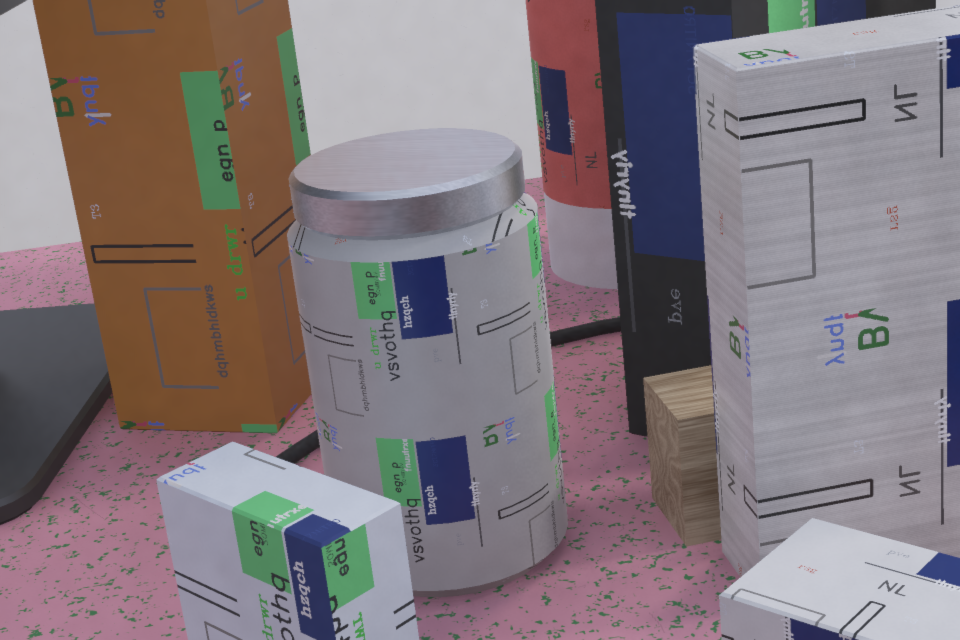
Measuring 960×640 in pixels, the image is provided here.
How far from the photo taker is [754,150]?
0.443 metres

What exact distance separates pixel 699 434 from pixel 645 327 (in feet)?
0.270

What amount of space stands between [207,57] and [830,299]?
0.849 feet

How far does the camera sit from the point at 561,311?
0.748 meters

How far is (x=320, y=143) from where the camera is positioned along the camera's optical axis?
3.332m

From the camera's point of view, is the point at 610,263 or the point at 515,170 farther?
the point at 610,263

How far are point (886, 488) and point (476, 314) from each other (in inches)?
5.29

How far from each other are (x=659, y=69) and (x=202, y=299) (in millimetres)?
206

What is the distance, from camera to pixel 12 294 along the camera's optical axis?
855mm

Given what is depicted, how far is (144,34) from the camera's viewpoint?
1.975 ft

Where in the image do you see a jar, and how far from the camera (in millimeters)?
(433, 346), 484 millimeters

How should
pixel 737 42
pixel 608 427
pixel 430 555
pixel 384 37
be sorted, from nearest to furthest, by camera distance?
pixel 737 42 < pixel 430 555 < pixel 608 427 < pixel 384 37

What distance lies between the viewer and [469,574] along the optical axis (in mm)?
512

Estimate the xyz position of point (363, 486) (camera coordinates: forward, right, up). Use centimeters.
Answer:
(50.9, -3.7, -5.2)

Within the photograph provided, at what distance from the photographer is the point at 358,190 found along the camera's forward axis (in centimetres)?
47.5

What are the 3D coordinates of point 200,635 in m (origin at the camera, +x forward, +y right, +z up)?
(0.451, -0.078, -0.088)

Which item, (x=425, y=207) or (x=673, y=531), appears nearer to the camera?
(x=425, y=207)

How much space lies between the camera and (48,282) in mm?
868
